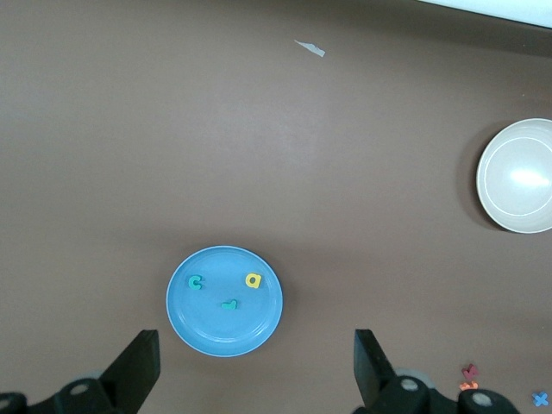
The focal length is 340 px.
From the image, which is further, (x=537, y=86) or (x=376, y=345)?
(x=537, y=86)

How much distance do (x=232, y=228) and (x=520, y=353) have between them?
0.593 m

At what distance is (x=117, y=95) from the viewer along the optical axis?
0.552m

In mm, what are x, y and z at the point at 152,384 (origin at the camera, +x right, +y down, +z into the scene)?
(-54, 75, 143)

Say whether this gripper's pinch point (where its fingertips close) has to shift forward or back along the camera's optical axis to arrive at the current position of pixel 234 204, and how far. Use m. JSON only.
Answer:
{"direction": "forward", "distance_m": 0.414}

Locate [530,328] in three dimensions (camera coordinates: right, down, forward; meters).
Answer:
(0.476, 0.222, 0.626)

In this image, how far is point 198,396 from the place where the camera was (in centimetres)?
61.0

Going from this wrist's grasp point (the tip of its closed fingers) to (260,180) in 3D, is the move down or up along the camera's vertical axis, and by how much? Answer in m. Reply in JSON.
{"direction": "up", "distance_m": 0.114}

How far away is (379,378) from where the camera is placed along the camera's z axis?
0.114m

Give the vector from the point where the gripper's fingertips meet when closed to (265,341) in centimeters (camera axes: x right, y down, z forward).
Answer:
(-1.4, 17.6, 44.0)

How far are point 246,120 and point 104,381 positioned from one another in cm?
49.9

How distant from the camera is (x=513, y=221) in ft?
1.950

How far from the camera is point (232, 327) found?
0.593m

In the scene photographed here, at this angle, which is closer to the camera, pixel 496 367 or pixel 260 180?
pixel 260 180

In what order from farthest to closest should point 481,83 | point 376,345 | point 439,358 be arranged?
point 439,358, point 481,83, point 376,345

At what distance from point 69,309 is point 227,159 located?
0.383 metres

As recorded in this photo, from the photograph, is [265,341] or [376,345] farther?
[265,341]

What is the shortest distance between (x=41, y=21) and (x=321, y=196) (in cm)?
53.8

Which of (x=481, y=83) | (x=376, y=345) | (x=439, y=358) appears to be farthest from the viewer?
(x=439, y=358)

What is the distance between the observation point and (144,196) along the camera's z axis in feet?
1.871

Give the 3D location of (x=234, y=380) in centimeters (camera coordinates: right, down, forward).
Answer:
(-8.2, 31.2, 61.0)

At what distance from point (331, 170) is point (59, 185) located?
46.6 centimetres

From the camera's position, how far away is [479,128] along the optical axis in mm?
583

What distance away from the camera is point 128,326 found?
59.1 cm

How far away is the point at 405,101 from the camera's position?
0.574m

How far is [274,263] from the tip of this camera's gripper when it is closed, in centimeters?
42.8

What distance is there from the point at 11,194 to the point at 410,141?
0.688m
